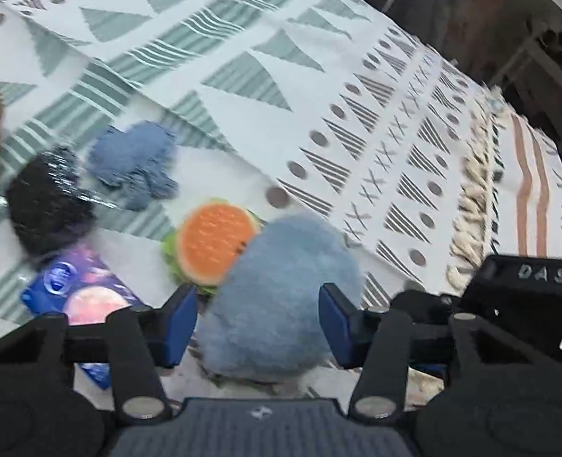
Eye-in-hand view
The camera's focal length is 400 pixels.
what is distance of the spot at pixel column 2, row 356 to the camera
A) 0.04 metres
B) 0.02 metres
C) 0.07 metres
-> C
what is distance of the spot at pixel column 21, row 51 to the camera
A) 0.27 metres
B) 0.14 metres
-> A
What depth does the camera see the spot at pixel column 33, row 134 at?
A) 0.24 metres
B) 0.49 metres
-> A
